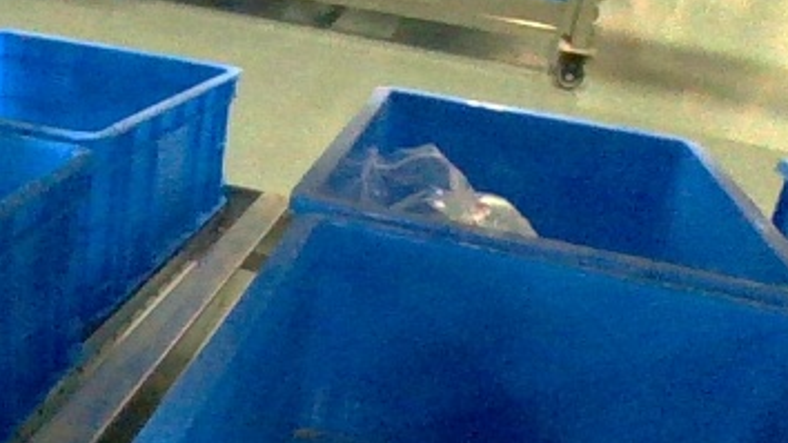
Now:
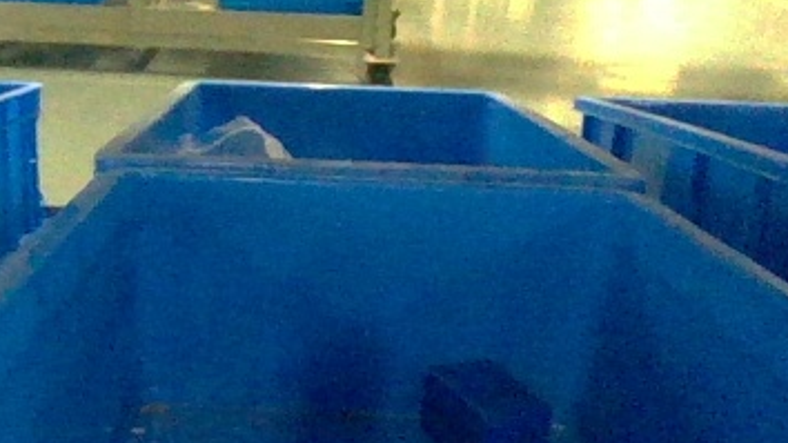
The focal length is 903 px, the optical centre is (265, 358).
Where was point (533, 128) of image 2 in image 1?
[727, 203]
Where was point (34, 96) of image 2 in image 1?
[232, 83]
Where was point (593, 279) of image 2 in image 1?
[760, 396]
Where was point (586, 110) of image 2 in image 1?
out of view
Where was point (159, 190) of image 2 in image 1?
[349, 240]
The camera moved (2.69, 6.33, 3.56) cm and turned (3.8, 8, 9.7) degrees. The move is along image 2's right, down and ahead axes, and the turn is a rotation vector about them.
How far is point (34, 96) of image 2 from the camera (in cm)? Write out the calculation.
Same point in image 1: (232, 83)
Lens distortion: small
Without the rotation = (232, 83) rotated by (-3.8, -8, -9.7) degrees = (65, 163)
Disparity in y = 163 − 96 = 67 px
Pixels from centre = 163 − 358 = -195 px
Depth = (focal length × move down − pixels from centre × move ahead) ÷ disparity = (903 × 6.33 − (-195) × 3.56) ÷ 67 = (5715.99 − (-694.2)) ÷ 67 = 6410.19 ÷ 67 = 95.7 cm
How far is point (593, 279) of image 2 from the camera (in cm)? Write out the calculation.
Same point in image 1: (760, 396)
Lens distortion: small
Without the rotation = (760, 396) rotated by (-3.8, -8, -9.7) degrees = (612, 383)
Disparity in y = 383 − 279 = 104 px
Pixels from centre = 383 − 358 = 25 px
Depth = (focal length × move down − pixels from centre × move ahead) ÷ disparity = (903 × 6.33 − 25 × 3.56) ÷ 104 = (5715.99 − 89) ÷ 104 = 5626.99 ÷ 104 = 54.1 cm
